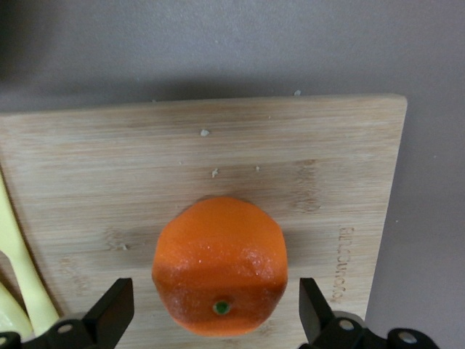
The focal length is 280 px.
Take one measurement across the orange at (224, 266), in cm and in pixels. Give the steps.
Actual size ≈ 6.8 cm
Edges: (152, 266), (287, 266)
Apparent size = 287 − 152 = 135 px
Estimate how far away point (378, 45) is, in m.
0.156
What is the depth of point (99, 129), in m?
0.152
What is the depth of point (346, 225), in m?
0.186
